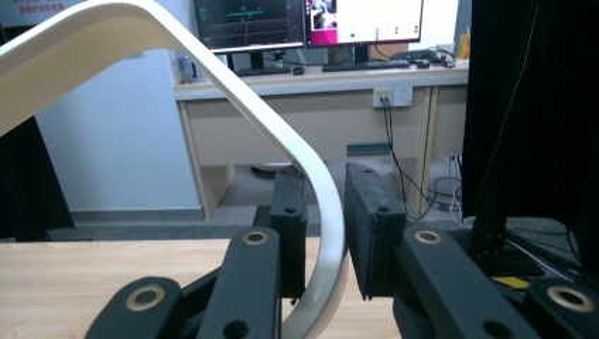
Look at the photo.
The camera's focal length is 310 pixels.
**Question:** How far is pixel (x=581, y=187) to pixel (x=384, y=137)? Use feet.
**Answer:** 2.4 feet.

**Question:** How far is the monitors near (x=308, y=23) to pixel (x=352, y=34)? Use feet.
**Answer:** 0.8 feet.

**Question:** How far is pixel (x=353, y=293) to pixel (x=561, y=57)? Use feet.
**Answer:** 3.4 feet.

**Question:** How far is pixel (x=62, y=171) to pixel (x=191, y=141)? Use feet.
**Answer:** 2.5 feet.

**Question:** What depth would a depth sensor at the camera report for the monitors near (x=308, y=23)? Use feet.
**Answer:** 5.3 feet.

